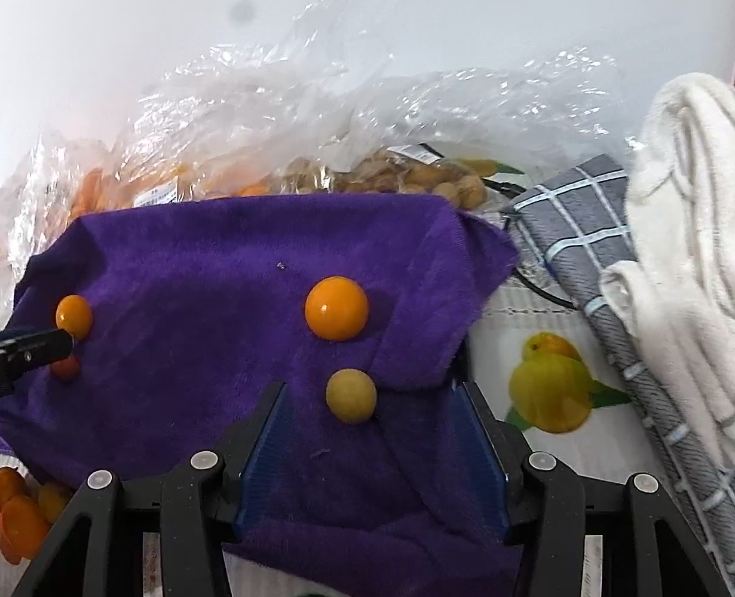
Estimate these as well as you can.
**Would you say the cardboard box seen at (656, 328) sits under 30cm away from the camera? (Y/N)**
No cardboard box in view, so I can't say.

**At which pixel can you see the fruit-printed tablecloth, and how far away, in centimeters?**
(551, 391), 17.7cm

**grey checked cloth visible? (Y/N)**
Y.

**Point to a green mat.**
I don't see a green mat.

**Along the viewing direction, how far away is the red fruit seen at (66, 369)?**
About 18.1cm.

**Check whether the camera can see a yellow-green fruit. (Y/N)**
Y.

